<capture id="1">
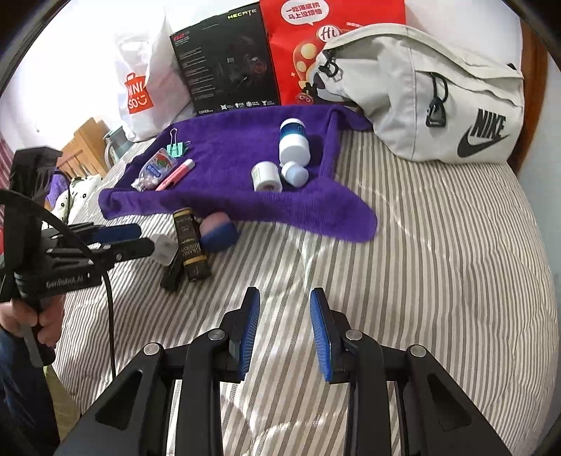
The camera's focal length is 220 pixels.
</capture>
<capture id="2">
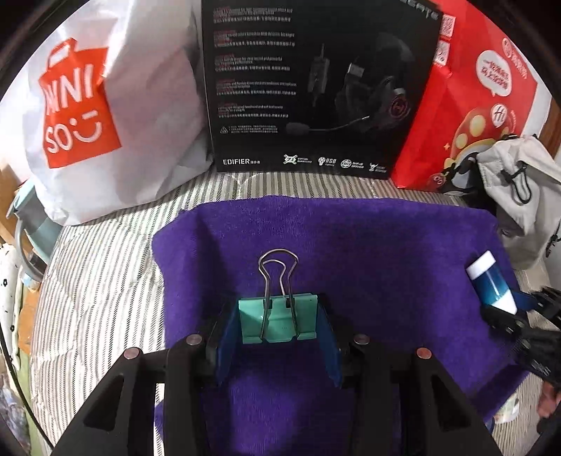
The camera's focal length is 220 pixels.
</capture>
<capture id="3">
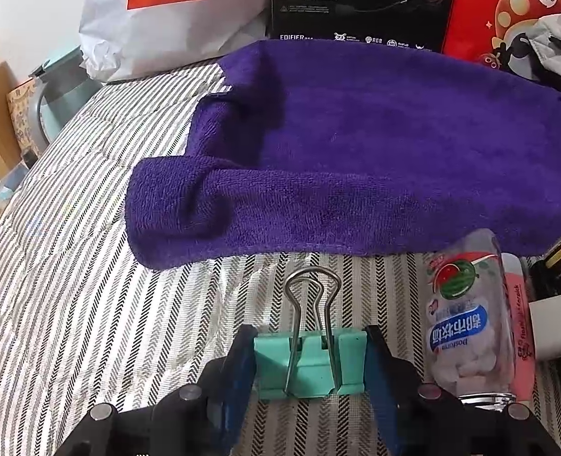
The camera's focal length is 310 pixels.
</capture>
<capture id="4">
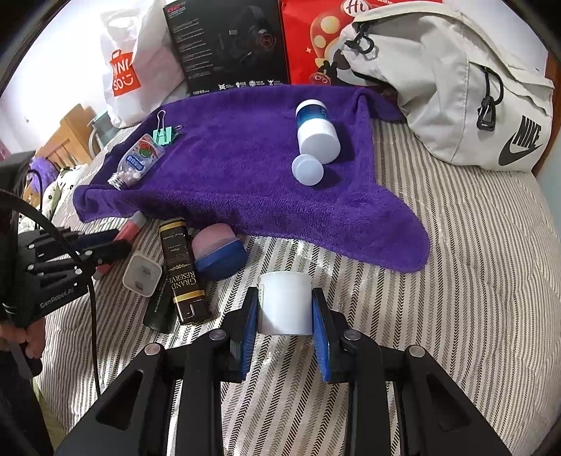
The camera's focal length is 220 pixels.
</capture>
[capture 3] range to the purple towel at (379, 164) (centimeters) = 18
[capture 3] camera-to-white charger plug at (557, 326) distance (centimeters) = 9
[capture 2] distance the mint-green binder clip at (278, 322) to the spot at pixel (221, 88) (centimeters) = 19
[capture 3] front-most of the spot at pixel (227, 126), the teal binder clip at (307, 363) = teal binder clip at (307, 363)
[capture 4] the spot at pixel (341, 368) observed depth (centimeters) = 6
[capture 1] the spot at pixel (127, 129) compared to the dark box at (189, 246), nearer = dark box at (189, 246)
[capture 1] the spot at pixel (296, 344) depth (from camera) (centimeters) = 15
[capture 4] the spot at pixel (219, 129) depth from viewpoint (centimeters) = 25
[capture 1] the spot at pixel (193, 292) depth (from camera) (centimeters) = 18
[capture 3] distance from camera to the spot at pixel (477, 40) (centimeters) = 26
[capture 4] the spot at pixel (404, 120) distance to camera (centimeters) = 22
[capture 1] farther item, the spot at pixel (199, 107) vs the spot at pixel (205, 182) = spot at pixel (199, 107)
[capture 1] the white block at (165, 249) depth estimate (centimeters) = 20
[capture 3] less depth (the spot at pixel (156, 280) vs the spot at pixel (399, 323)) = spot at pixel (399, 323)
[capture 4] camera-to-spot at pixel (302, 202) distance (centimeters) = 12
